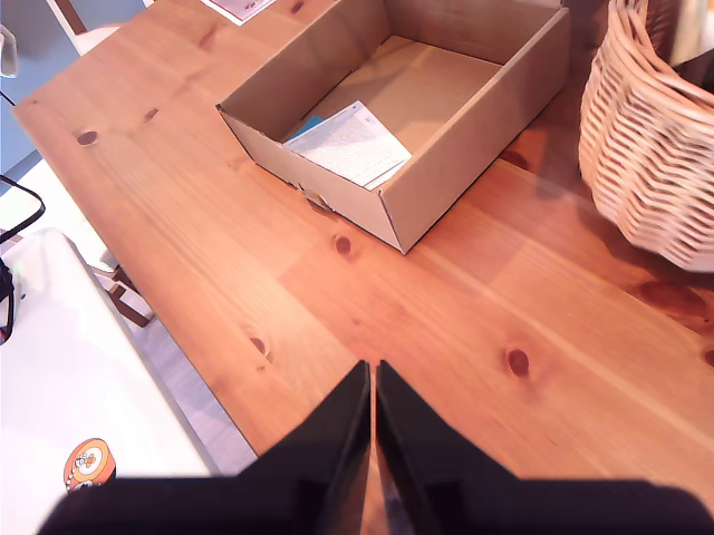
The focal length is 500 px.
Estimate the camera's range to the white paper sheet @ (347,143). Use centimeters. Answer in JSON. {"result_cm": 45.0}
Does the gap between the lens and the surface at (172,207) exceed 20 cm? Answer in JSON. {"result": true}
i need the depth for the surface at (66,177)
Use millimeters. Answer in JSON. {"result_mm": 568}
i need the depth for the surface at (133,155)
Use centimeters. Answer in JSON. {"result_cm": 55.2}
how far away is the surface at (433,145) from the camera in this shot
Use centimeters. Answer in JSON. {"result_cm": 31.8}
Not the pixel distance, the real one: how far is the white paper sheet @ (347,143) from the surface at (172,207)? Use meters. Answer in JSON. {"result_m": 0.179}
